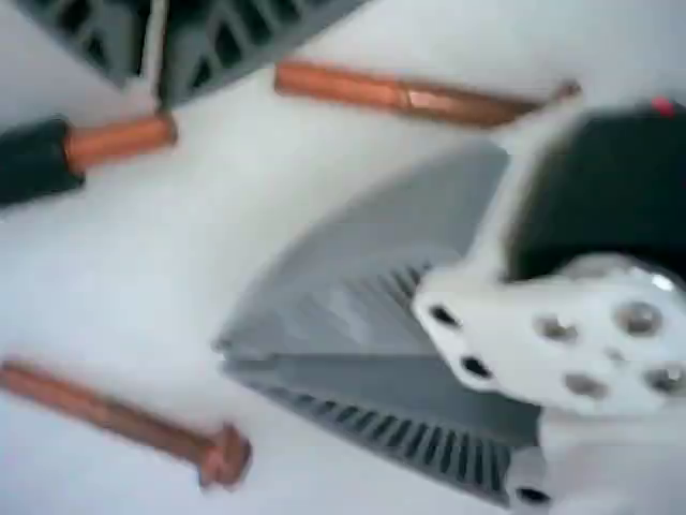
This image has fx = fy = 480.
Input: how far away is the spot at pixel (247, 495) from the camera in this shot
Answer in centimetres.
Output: 21.1 centimetres from the camera.
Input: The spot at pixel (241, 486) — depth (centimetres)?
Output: Close to 21.3 centimetres.
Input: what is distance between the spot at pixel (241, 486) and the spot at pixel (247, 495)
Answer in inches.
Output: My estimate is 0.2 inches.
